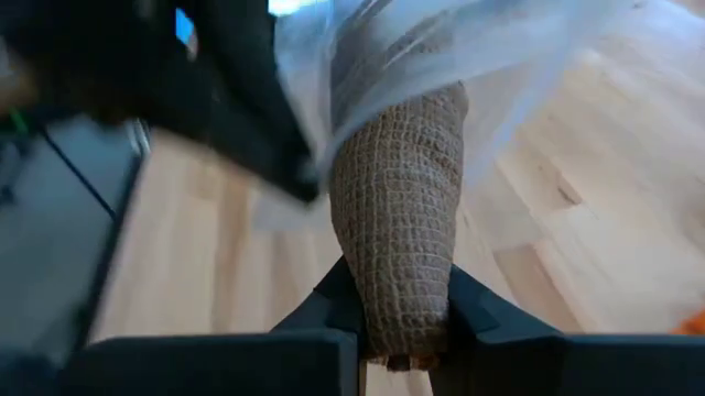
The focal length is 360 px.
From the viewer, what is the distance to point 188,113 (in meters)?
0.094

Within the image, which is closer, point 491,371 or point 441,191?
point 491,371

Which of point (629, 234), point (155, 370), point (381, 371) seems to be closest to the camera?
point (155, 370)

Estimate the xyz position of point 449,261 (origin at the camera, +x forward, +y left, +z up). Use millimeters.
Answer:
(80, -20, -14)

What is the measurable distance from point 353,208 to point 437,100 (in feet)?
0.114

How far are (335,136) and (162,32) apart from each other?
0.174ft

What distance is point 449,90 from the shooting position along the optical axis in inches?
3.58

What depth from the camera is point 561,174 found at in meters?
0.303

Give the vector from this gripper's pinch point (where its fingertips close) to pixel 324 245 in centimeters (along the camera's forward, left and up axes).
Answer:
(18.6, 3.9, -2.0)

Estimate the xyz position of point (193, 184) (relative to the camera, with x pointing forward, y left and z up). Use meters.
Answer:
(0.370, 0.173, 0.016)

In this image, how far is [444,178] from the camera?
0.085 meters

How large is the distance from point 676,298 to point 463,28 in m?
0.244

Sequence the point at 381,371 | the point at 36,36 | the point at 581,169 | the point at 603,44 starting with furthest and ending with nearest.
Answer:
the point at 603,44, the point at 581,169, the point at 381,371, the point at 36,36

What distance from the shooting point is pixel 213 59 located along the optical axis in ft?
0.319

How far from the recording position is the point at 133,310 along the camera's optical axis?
28.5 centimetres

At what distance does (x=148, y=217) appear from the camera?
349mm

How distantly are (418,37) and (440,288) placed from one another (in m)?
0.063

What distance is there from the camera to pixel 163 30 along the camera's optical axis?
0.303ft

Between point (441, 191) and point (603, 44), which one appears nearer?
point (441, 191)

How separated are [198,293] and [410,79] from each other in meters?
0.264

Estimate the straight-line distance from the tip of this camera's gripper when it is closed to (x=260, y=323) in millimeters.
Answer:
188

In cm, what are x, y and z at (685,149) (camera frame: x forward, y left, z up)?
(29.8, -27.5, 4.3)

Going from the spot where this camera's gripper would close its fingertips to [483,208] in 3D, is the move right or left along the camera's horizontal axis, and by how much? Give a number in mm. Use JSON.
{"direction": "right", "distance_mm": 92}

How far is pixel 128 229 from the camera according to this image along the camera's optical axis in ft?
1.128

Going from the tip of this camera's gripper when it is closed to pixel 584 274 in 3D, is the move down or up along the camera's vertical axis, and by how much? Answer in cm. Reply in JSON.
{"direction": "down", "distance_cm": 3.3}

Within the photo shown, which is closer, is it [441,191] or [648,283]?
[441,191]

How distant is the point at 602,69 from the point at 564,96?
63 mm
